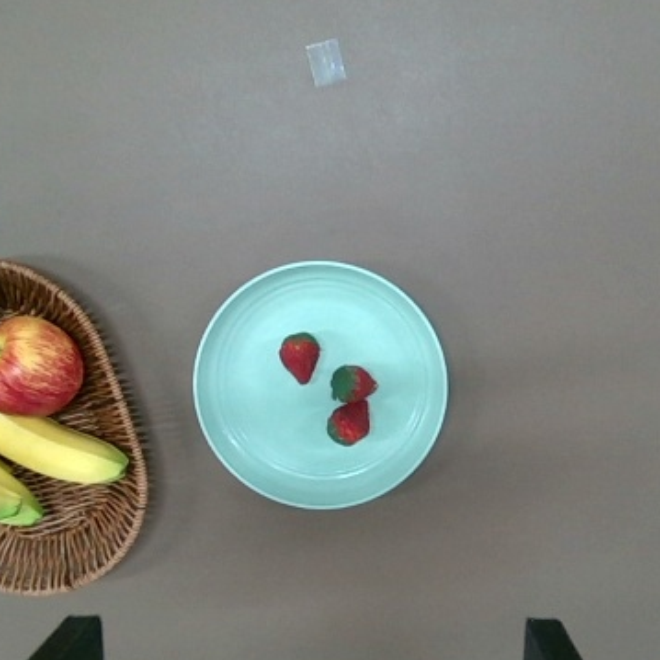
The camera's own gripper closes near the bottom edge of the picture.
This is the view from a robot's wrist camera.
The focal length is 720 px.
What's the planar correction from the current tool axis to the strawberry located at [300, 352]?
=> left: 1.4 inches, then up: 1.5 inches
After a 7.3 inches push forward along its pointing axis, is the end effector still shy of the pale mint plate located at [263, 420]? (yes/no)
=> yes
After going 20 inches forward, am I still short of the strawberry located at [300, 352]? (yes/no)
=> no
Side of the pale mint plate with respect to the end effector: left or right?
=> left
